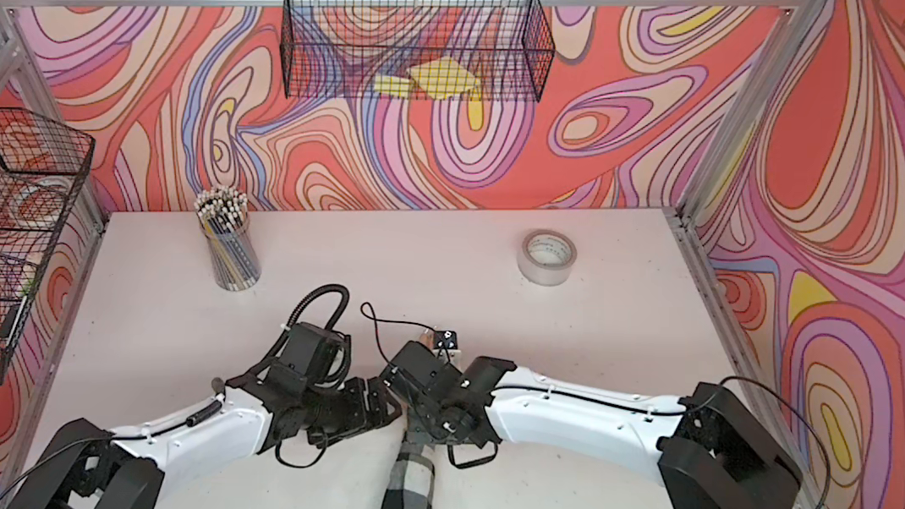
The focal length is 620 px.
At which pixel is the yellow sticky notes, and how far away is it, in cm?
(442, 77), 92.6 cm
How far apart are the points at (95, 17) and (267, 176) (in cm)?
39.1
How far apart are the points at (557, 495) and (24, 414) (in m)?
0.841
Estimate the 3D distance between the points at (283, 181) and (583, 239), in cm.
59.4
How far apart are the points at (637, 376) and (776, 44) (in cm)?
56.6
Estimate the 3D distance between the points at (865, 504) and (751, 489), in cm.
54.0
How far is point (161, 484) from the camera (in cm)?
46.5
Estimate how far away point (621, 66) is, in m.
1.036
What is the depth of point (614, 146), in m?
1.165
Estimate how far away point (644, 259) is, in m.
1.159
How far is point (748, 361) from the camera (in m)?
1.072
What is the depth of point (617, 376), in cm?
100.0
